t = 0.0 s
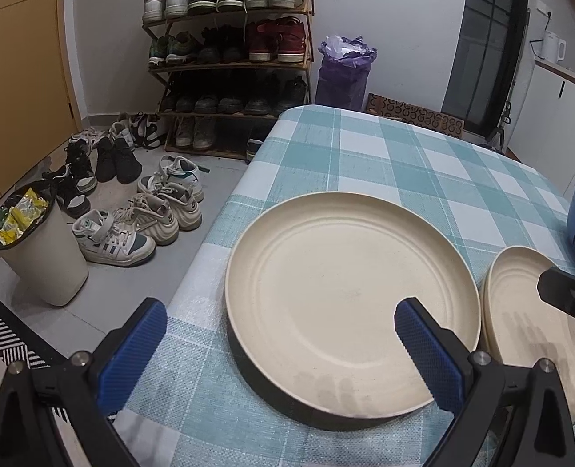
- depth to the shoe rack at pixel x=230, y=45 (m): 0.831
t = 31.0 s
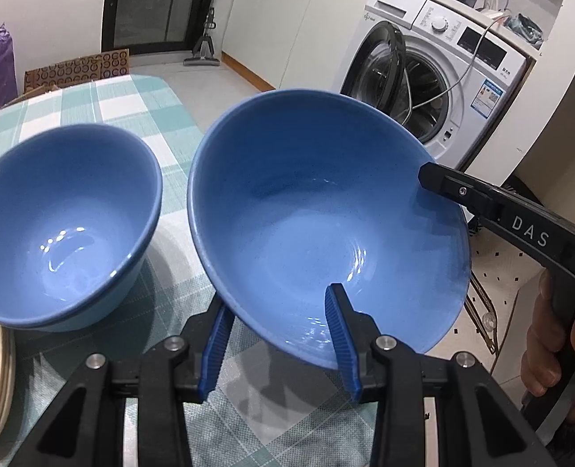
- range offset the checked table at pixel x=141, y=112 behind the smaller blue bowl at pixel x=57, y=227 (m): 0.170
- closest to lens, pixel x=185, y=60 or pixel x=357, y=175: pixel x=357, y=175
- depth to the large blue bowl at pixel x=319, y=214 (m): 0.202
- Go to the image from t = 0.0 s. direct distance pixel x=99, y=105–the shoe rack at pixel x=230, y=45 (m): 1.170
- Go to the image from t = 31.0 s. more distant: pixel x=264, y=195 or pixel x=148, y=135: pixel x=148, y=135
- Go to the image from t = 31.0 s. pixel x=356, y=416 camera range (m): 0.185
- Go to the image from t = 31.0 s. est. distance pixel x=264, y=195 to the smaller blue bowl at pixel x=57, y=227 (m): 0.195
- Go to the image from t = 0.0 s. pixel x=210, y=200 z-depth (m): 0.965
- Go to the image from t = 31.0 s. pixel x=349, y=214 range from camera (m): 0.206
